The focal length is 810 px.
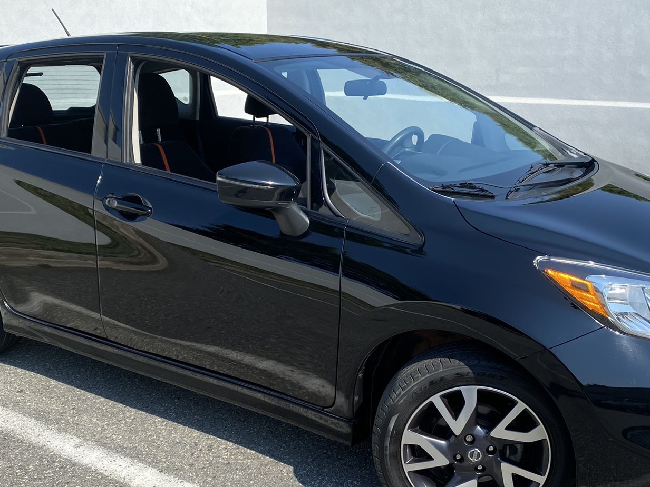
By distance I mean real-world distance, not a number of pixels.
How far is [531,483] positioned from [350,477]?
82cm

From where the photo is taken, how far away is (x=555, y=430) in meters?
2.57

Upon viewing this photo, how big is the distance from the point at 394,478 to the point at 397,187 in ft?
3.39

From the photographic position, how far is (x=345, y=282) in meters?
2.86

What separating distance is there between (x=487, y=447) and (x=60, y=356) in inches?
106

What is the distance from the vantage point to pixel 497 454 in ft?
8.82

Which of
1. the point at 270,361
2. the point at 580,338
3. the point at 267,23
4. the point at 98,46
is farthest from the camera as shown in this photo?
the point at 267,23

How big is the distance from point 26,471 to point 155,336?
2.48 feet

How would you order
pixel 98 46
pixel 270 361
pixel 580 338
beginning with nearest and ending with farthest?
pixel 580 338
pixel 270 361
pixel 98 46

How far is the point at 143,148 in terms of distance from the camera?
11.7ft

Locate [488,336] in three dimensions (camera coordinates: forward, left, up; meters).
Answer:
(2.59, -0.53, -0.30)

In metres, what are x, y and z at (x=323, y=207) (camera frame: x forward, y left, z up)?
(2.98, 0.01, 0.13)

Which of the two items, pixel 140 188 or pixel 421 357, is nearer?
pixel 421 357

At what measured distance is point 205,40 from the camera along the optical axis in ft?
11.9

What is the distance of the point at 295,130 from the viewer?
129 inches

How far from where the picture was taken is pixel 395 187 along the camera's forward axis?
2.87 m

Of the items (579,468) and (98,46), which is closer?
(579,468)

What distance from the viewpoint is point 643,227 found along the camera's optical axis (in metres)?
2.91

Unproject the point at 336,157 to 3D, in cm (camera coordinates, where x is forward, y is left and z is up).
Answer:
(299, -4, 32)

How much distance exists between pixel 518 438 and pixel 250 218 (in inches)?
49.9

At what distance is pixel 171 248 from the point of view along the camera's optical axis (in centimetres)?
329

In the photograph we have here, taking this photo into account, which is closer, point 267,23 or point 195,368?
point 195,368

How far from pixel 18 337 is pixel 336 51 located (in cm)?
236
